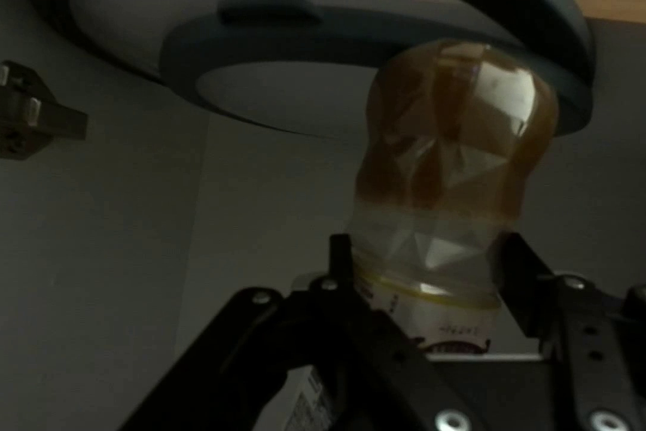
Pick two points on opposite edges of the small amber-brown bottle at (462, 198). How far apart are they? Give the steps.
Actual size ≈ 6.1 cm
Edges: (360, 167), (518, 216)
Apparent size = √((518 - 360)² + (216 - 167)²) = 165 px
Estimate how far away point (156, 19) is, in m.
0.200
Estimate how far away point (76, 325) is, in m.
0.334
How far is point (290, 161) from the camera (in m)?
0.453
